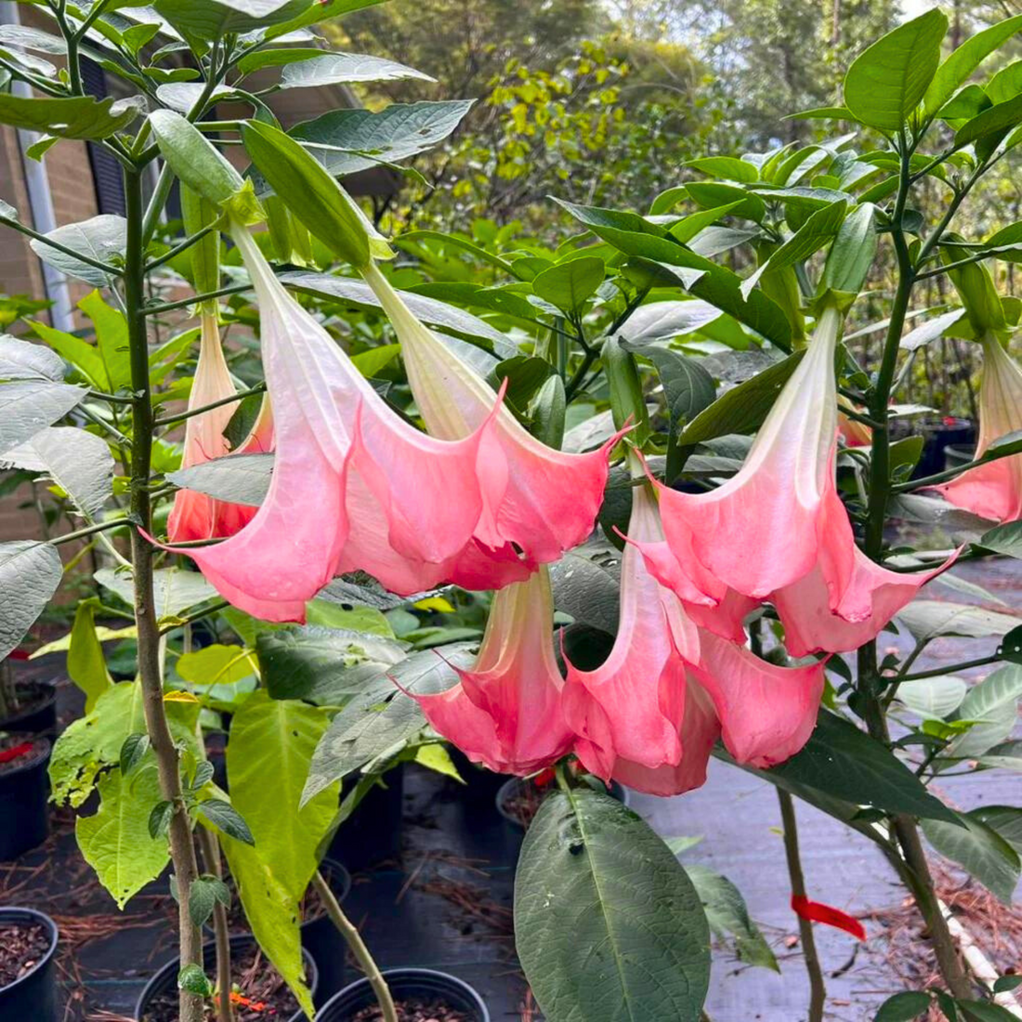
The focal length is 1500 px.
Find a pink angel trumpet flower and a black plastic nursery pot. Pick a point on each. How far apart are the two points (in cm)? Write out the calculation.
Pink angel trumpet flower: at (341, 477), depth ≈ 75.0 cm
Black plastic nursery pot: at (324, 934), depth ≈ 202.3 cm
Offset across the image ≈ 61.3 cm
Depth offset = 202.3 - 75.0 = 127.3 cm
Straight-line distance = sqrt(offset across the image^2 + depth offset^2) = sqrt(61.3^2 + 127.3^2) = 141.3 cm
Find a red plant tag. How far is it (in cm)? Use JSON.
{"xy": [827, 916], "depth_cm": 132.4}
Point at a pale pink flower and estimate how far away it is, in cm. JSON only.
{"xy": [783, 527], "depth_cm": 78.5}
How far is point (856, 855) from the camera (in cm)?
246.9
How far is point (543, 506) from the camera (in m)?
0.781
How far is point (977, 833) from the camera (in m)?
1.250
